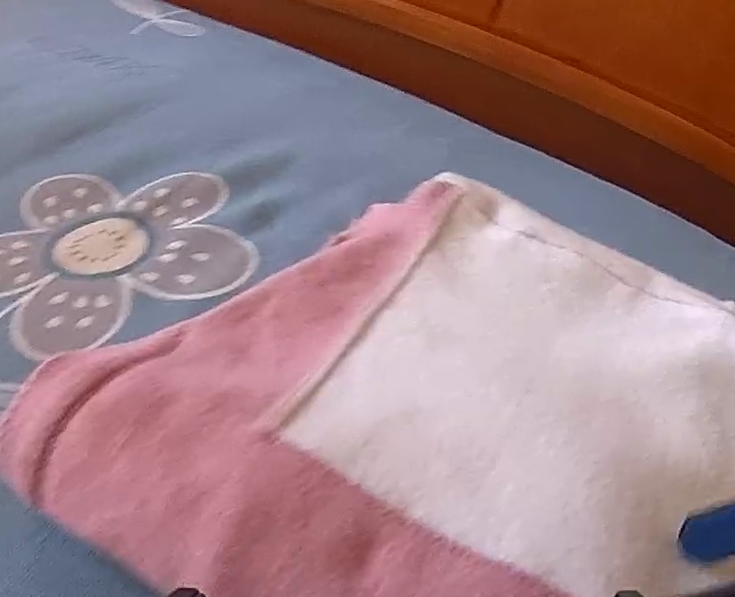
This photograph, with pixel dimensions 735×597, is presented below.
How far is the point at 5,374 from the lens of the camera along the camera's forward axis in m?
0.288

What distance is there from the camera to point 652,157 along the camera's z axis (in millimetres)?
521

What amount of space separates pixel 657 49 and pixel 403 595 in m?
0.437

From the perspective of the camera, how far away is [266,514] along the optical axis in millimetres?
220

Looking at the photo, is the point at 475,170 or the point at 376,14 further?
the point at 376,14

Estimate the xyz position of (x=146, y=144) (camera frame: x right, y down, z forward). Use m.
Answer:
(-0.143, -0.104, 0.450)

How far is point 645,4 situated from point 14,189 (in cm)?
43.6

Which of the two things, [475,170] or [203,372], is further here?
[475,170]

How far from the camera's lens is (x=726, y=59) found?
1.498 feet

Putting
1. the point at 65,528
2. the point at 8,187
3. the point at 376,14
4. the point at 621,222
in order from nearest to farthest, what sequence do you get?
the point at 65,528 → the point at 8,187 → the point at 621,222 → the point at 376,14

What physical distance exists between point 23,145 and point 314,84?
23.1 cm

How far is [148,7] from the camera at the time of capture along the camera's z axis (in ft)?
2.112

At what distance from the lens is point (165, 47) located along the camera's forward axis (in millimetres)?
576

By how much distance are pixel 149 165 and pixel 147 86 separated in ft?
0.384

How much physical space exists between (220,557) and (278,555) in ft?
0.059

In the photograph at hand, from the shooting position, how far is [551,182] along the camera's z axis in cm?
51.6

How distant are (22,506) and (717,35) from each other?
50.7 centimetres

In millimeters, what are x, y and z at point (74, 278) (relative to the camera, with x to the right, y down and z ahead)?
(-147, -15, 344)

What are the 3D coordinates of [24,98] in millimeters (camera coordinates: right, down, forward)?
(-250, -156, 479)

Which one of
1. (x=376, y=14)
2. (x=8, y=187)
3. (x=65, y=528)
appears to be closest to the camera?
(x=65, y=528)

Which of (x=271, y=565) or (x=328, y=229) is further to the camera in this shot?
(x=328, y=229)

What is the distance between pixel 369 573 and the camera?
0.211m

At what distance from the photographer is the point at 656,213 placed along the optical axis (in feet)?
1.712
